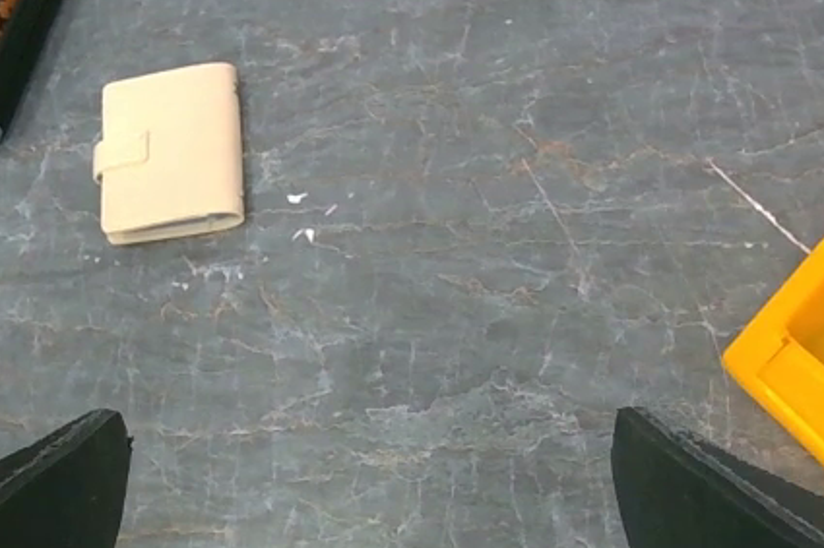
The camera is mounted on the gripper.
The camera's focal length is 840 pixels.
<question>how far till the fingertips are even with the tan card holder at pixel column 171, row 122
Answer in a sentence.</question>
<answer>Ignoring sideways offset, the tan card holder at pixel column 171, row 122 is ahead of the fingertips along the approach axis by 30.4 cm.</answer>
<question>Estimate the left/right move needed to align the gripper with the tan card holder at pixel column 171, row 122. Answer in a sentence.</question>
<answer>The off-center distance of the tan card holder at pixel column 171, row 122 from the gripper centerline is 11.3 cm left.</answer>
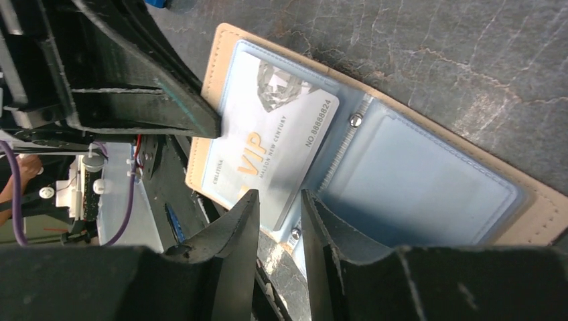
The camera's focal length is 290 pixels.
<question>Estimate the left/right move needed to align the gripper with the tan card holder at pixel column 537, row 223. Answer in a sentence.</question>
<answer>The off-center distance of the tan card holder at pixel column 537, row 223 from the gripper centerline is 7.7 cm right.</answer>
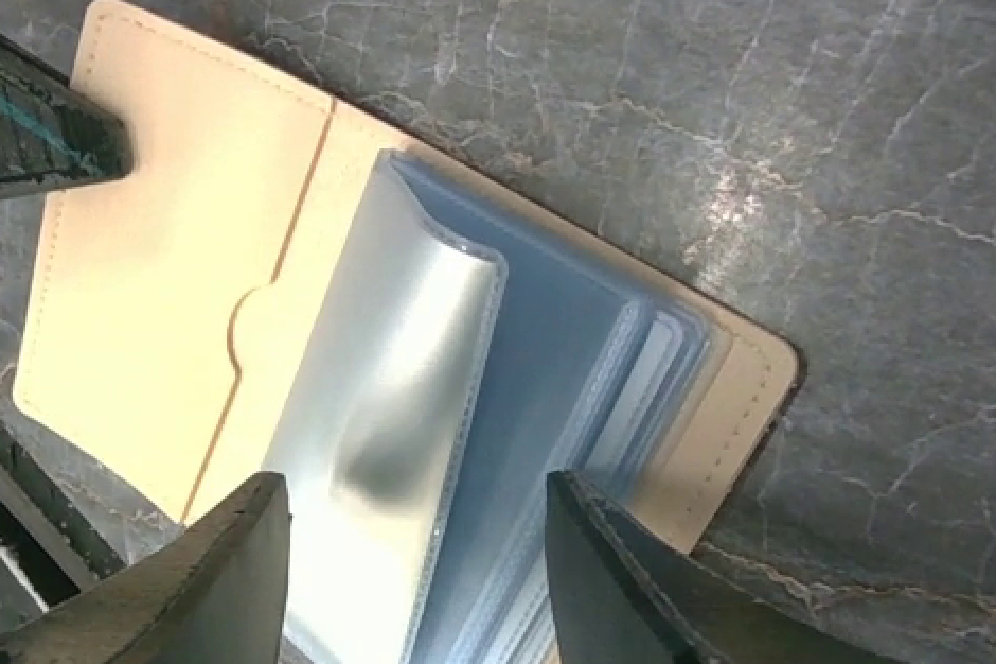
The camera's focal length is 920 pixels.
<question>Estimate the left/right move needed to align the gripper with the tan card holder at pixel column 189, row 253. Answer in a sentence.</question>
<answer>The off-center distance of the tan card holder at pixel column 189, row 253 from the gripper centerline is 5.1 cm left.</answer>
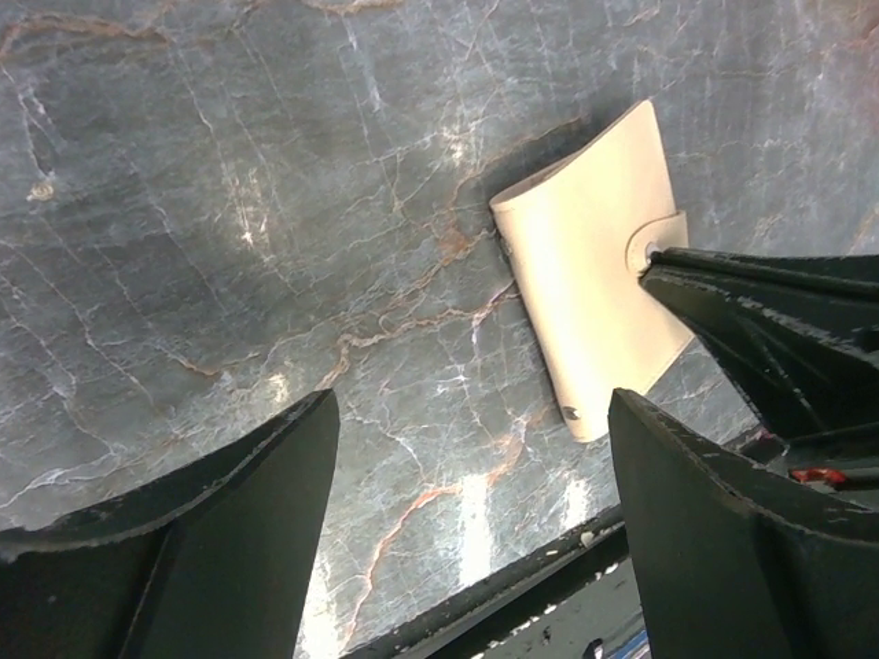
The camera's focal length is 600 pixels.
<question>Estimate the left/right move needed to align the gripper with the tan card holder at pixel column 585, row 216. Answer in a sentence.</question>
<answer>The off-center distance of the tan card holder at pixel column 585, row 216 from the gripper centerline is 3.8 cm right.</answer>
